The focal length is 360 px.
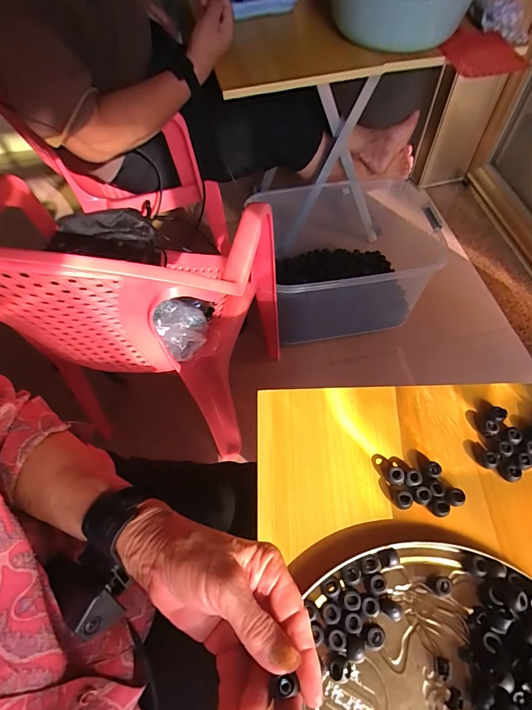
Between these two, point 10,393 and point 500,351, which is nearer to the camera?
point 10,393

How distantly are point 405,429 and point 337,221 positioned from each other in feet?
3.650

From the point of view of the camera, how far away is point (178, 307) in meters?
0.667

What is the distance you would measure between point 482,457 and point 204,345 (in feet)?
1.553

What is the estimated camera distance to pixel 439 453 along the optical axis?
35.2 cm

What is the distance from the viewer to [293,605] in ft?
0.704

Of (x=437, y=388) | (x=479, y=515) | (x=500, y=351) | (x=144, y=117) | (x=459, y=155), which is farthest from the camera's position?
(x=459, y=155)

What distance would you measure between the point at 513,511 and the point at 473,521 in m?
0.040

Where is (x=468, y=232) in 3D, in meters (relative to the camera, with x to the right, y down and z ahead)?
(0.712, -0.411, 1.308)

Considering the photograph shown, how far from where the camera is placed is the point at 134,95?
68.8cm

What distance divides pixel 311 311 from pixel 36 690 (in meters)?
0.804

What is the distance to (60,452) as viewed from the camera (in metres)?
0.304

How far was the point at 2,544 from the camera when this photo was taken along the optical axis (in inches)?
8.91

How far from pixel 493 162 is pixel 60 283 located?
1473mm

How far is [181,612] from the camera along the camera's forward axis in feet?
0.742

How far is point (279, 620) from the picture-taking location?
21.2 cm

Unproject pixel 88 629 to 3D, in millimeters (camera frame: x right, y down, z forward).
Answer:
(-119, 186, 227)

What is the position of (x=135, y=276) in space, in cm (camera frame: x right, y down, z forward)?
(-11.6, -6.6, 35.2)

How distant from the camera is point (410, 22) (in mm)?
702

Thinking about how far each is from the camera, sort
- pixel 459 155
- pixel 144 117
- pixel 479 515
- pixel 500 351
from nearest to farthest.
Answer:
pixel 479 515
pixel 144 117
pixel 500 351
pixel 459 155

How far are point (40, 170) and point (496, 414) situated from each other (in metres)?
1.883

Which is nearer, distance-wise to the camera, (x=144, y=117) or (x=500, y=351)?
(x=144, y=117)

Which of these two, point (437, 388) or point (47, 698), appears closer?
point (47, 698)
